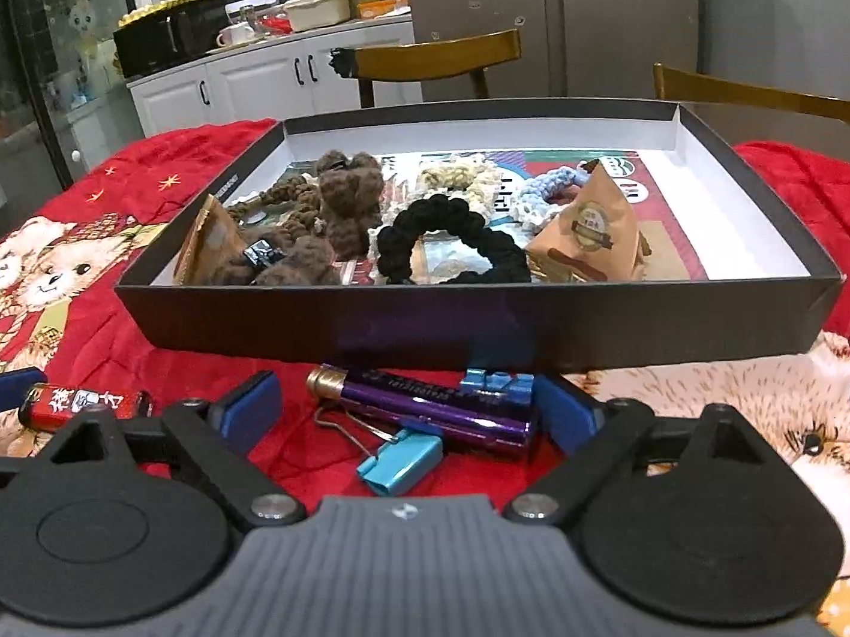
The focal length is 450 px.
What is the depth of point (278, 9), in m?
1.716
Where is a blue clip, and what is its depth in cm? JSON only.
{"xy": [499, 385], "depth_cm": 15.6}
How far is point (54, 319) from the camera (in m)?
0.239
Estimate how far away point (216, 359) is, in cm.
19.4
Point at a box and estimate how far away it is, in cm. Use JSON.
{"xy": [766, 296], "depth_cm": 12.3}
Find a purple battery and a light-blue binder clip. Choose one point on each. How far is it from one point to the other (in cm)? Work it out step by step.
Purple battery: pixel (476, 420), depth ~ 13.8 cm
Light-blue binder clip: pixel (406, 455), depth ~ 13.7 cm
Offset across the image ~ 2.6 cm
Depth offset = 13.8 - 13.7 = 0.1 cm
Total distance = sqrt(offset across the image**2 + depth offset**2) = sqrt(2.6**2 + 0.1**2) = 2.6 cm
